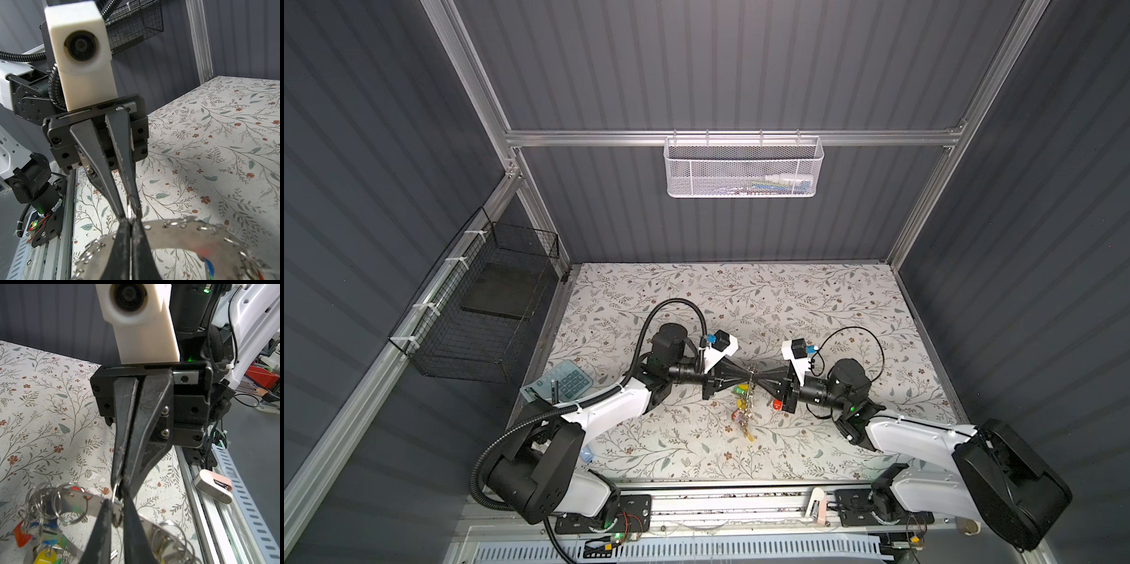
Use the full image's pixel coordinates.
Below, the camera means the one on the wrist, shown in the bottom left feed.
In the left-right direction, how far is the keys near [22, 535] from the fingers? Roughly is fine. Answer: 120 mm to the left, approximately.
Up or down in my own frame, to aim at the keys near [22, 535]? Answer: Looks like down.
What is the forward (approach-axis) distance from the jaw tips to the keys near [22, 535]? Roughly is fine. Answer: The keys near [22, 535] is 71 mm ahead.
